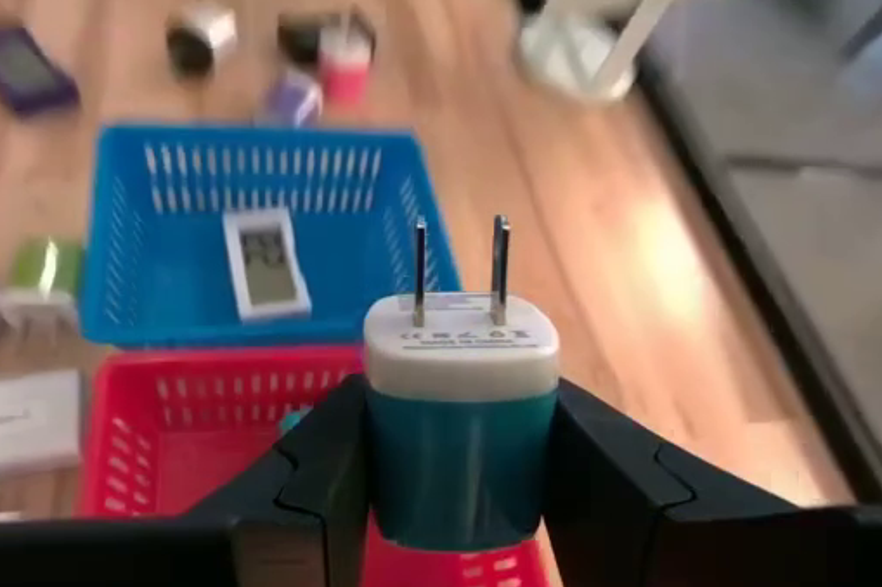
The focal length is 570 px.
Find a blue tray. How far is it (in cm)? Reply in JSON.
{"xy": [181, 174], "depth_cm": 28.2}
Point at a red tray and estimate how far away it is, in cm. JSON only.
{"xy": [189, 409], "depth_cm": 23.2}
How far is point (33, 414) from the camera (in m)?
0.218
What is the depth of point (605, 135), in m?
0.433
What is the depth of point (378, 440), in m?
0.089
